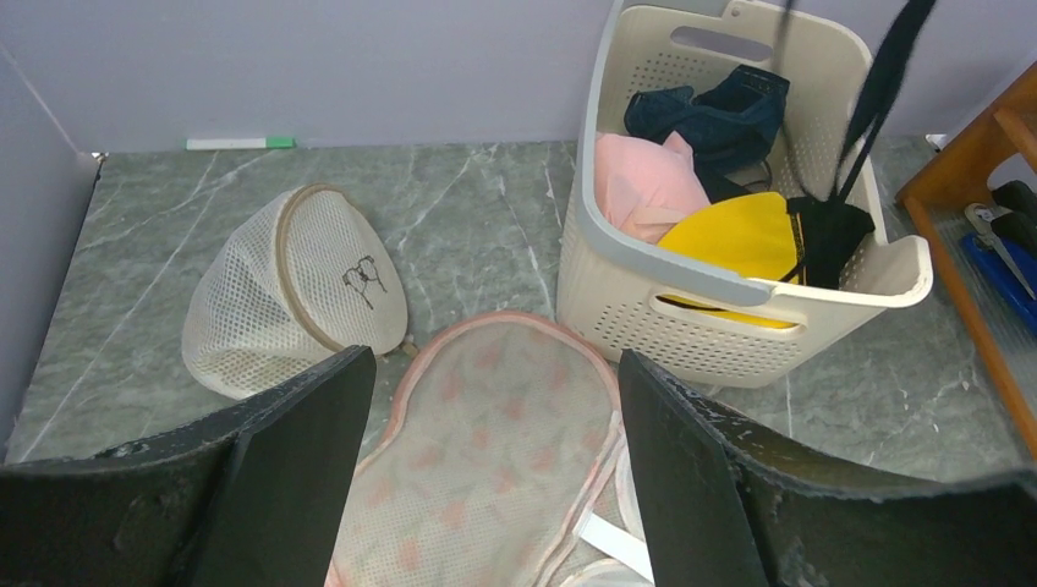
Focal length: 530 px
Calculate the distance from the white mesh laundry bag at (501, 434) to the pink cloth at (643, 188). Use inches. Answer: about 10.1 in
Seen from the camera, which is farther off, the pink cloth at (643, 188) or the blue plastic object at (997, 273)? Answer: the blue plastic object
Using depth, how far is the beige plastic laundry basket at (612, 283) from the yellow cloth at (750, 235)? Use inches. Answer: about 5.2 in
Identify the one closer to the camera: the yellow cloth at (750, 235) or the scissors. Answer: the yellow cloth
